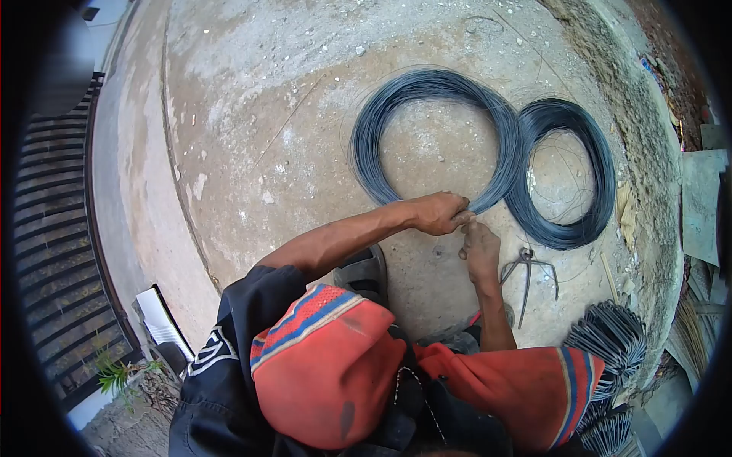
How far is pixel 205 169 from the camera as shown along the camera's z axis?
548 mm

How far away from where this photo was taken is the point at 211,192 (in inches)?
21.80

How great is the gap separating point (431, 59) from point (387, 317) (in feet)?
1.689

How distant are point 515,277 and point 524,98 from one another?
403 mm

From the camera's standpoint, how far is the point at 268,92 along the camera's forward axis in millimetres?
482

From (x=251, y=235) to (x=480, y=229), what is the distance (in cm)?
53.0

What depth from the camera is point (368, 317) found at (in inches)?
4.99

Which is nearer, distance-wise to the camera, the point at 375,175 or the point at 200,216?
the point at 375,175

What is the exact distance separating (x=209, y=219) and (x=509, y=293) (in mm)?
821

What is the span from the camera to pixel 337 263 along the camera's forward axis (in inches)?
12.51

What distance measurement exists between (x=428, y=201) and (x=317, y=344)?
25.7 centimetres

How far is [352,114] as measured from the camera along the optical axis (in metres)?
0.460

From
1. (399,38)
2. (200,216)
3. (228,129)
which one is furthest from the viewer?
(200,216)

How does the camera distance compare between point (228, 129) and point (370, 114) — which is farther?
point (228, 129)

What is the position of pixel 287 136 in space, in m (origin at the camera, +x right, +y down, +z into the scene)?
(-0.203, -0.207, 0.489)

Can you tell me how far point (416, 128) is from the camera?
440mm

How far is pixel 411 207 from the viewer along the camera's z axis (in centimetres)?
32.0

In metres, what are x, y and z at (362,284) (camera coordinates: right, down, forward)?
(-0.024, 0.114, 0.451)

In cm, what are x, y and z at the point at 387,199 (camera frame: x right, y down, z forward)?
(2.4, -5.2, 45.4)

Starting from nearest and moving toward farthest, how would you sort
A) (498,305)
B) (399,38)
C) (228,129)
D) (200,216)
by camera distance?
(498,305)
(399,38)
(228,129)
(200,216)

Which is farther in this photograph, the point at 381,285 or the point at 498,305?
the point at 381,285

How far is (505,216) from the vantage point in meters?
0.440

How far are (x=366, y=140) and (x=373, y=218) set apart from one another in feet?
0.651
